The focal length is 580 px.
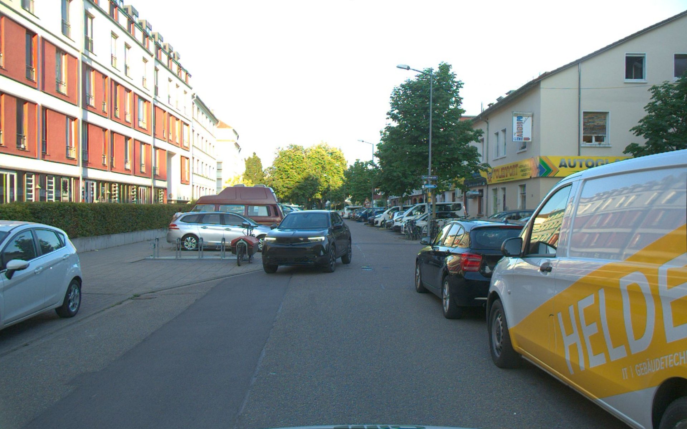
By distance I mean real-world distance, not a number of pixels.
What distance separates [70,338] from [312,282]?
5713mm

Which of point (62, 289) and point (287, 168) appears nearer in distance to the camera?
point (62, 289)

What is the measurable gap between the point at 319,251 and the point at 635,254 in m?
11.0

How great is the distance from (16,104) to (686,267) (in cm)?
3184

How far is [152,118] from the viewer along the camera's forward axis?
5038 cm

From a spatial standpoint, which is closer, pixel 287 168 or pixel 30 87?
pixel 30 87

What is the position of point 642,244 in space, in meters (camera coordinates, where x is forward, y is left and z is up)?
(3.42, -1.74, -0.19)

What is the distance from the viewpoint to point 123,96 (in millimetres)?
43382

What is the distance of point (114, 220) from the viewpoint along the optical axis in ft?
76.4

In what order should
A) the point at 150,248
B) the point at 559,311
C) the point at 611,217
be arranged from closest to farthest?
the point at 611,217 < the point at 559,311 < the point at 150,248

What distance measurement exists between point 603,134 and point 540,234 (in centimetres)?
2800

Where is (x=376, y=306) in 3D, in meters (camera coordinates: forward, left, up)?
(9.48, -0.45, -1.49)

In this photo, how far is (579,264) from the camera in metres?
4.15

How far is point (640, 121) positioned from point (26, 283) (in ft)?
88.8

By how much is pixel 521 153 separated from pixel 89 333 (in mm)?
28513

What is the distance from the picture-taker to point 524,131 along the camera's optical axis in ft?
102

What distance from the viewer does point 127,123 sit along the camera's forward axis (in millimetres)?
44207

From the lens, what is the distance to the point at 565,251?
450cm

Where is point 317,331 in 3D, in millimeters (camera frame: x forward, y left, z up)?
(7437, 401, -1482)

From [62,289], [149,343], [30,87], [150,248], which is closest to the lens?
[149,343]

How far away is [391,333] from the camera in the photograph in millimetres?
7417

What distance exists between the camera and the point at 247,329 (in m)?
7.64

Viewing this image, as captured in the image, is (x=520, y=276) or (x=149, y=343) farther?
(x=149, y=343)
